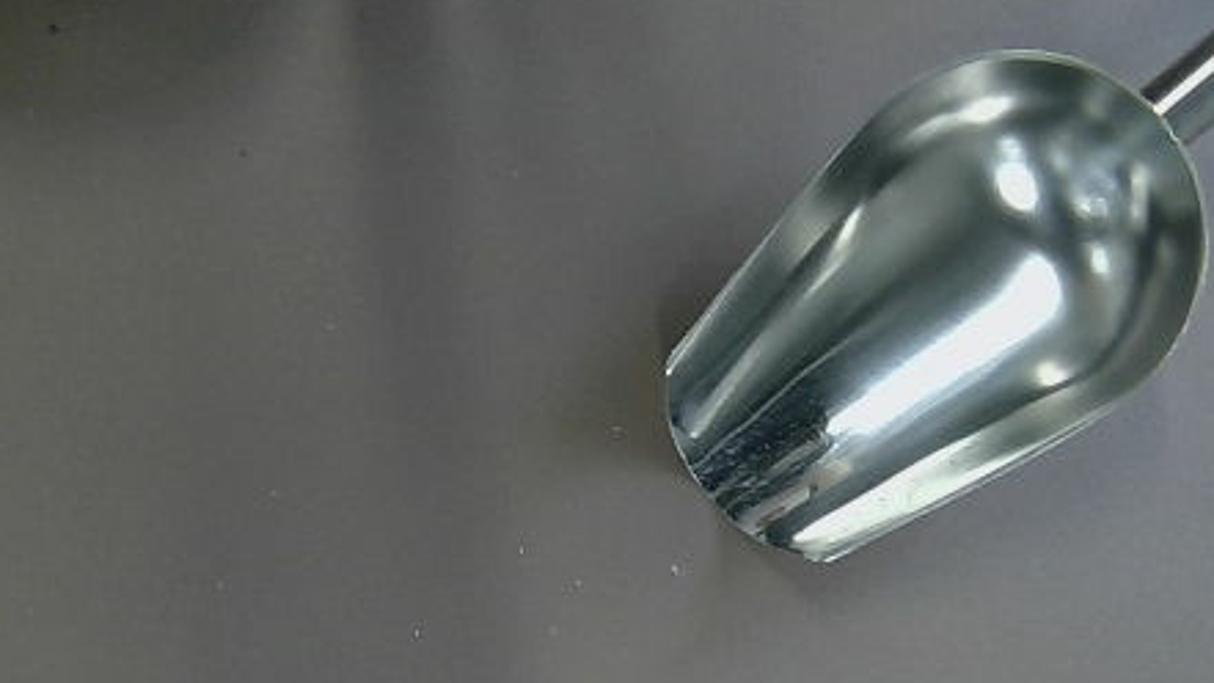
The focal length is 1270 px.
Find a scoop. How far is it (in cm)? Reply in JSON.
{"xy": [948, 304], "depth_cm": 33.3}
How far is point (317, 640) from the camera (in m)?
0.36
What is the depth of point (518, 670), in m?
0.36
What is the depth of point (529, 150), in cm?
35.9
